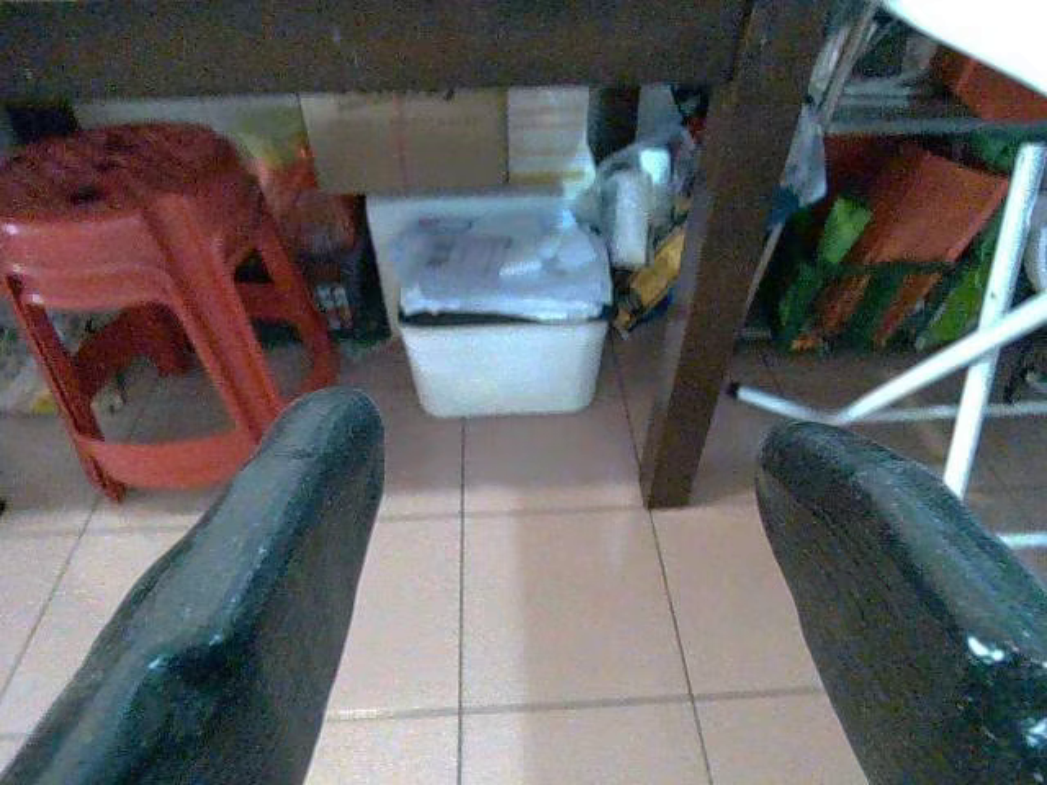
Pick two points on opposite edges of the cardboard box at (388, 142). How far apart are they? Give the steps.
True size ≈ 29.7 cm
Edges: (311, 144), (505, 139)
Apparent size = √((505 - 311)² + (144 - 139)²) = 194 px
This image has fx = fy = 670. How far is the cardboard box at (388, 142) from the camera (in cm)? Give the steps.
Distance from the camera = focal length × true size / apparent size = 670 × 29.7 / 194 = 102.6 cm
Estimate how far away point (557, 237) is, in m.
1.011
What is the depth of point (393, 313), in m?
1.199
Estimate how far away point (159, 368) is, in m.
1.155
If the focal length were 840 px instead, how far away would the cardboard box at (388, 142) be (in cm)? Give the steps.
Distance from the camera = focal length × true size / apparent size = 840 × 29.7 / 194 = 128.6 cm
